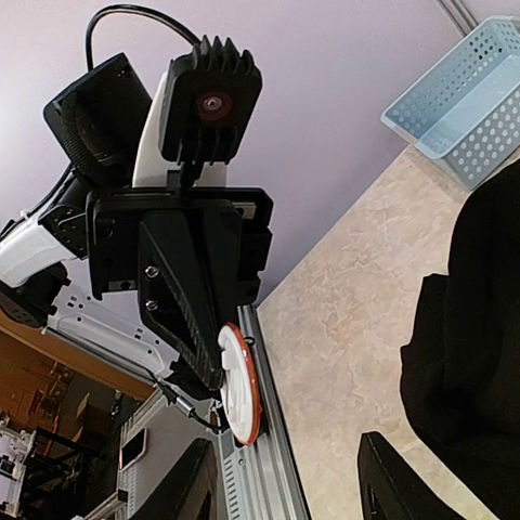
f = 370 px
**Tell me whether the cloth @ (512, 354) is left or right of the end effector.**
right

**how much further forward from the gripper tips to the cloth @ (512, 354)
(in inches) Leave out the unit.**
5.1

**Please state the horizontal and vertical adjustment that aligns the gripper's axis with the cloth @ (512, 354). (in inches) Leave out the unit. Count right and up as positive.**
7.3, -3.3

